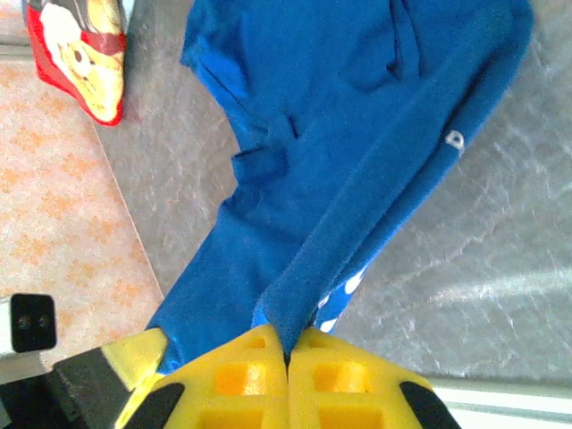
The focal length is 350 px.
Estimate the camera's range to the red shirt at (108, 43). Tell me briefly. Measured from the camera, the red shirt at (108, 43) is 0.447 metres away.
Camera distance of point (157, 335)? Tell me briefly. Relative to the camera, point (157, 335) sits at a depth of 0.250 metres.
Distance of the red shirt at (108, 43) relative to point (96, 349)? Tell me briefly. As the crow flies, point (96, 349) to the red shirt at (108, 43) is 0.395 metres.
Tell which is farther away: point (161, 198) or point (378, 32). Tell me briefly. Ranking point (161, 198) and point (378, 32) by depth, the farther comes out as point (161, 198).
